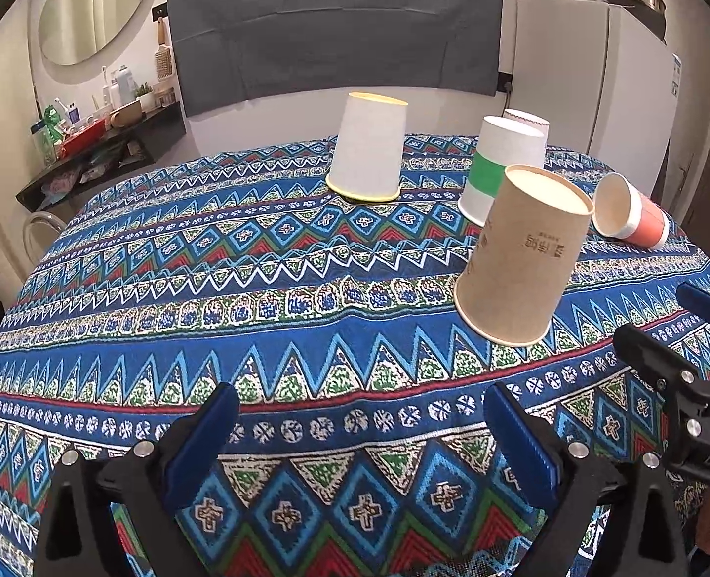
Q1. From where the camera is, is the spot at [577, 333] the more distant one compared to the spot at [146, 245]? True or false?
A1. False

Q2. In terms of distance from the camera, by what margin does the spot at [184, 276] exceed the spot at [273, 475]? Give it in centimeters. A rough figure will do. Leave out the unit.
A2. 9

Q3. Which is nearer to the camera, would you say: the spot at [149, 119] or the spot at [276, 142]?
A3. spot at [149, 119]

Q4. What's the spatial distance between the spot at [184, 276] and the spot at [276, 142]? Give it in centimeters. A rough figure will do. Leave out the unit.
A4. 94

